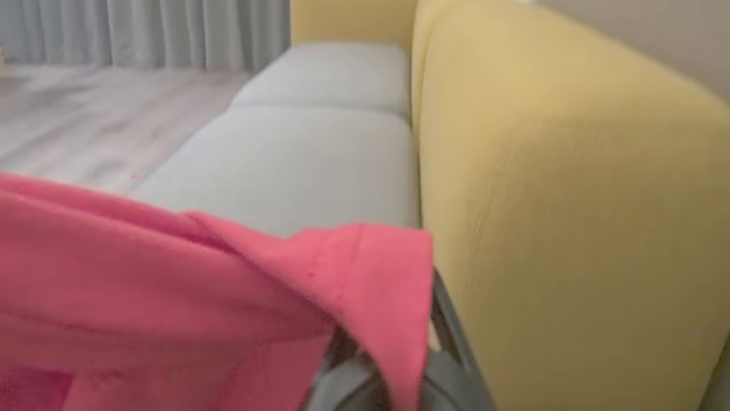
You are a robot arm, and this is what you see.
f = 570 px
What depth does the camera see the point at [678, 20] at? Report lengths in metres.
0.804 metres.
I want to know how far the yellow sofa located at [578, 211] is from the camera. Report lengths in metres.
0.530 metres.
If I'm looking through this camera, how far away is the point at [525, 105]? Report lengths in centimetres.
56.1 centimetres.
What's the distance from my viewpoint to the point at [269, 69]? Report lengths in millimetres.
2166 millimetres.
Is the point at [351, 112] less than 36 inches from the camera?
No.
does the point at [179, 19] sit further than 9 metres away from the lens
No.
